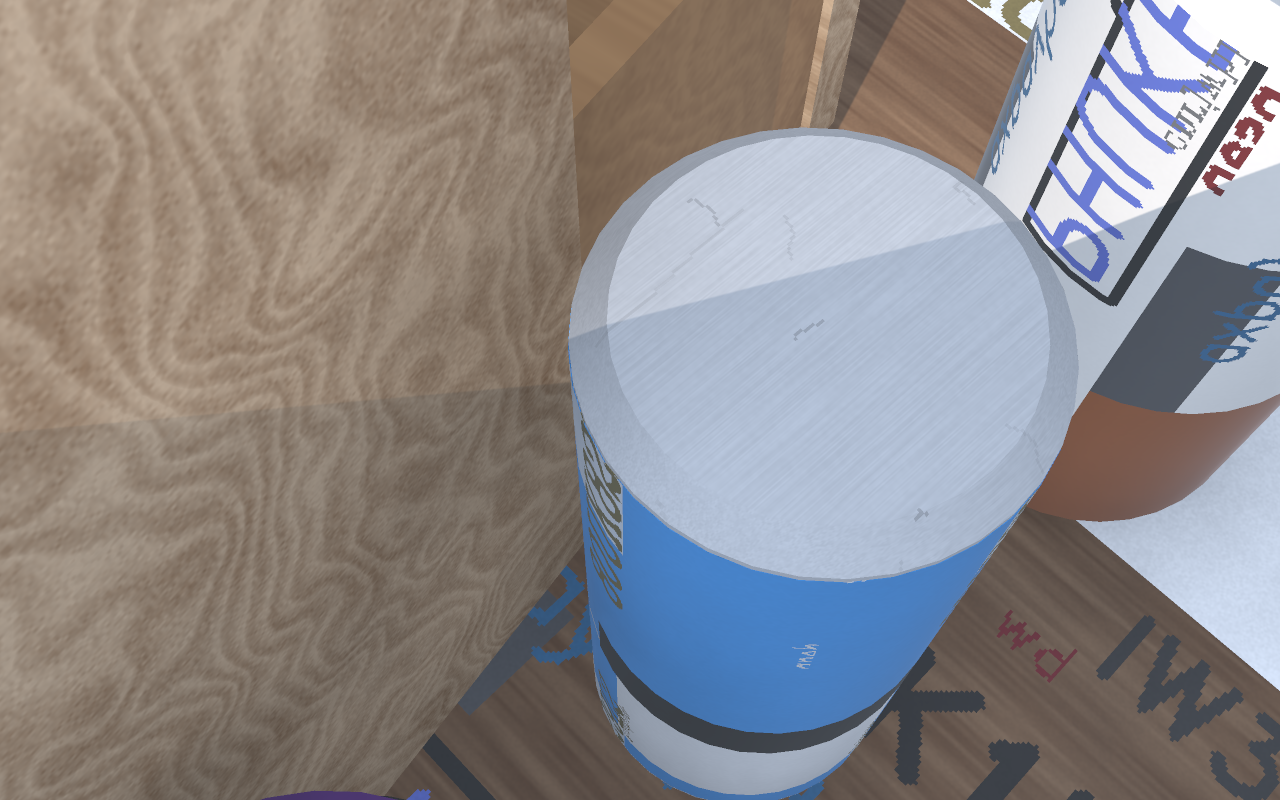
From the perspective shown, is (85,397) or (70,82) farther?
(85,397)

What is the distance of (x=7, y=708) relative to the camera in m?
0.13

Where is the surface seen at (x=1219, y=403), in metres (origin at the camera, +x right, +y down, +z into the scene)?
(0.092, 0.001, 0.224)

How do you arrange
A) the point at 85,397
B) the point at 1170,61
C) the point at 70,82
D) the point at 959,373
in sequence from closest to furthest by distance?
the point at 70,82 < the point at 85,397 < the point at 959,373 < the point at 1170,61

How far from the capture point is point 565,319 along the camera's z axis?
19.3cm

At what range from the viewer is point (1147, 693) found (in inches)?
10.34

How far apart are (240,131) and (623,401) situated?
0.157 feet

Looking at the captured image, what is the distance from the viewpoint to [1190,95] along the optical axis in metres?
0.17

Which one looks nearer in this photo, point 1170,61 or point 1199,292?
point 1170,61

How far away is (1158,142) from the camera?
7.00 inches

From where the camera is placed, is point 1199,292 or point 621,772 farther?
point 621,772

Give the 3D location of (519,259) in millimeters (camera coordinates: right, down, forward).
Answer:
(-14, -17, 168)

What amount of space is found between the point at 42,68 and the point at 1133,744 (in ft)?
0.75

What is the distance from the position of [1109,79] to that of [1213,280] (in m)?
0.03

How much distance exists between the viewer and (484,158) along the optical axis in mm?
145

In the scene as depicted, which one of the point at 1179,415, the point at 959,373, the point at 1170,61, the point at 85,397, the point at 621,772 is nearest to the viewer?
the point at 85,397

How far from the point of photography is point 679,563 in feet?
0.48

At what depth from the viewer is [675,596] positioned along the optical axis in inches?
6.14

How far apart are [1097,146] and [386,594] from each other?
0.11m

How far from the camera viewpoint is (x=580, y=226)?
219 millimetres

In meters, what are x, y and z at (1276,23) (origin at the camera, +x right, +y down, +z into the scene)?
(0.071, -0.042, 0.157)

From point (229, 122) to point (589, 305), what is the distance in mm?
49

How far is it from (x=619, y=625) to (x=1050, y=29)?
0.10 m
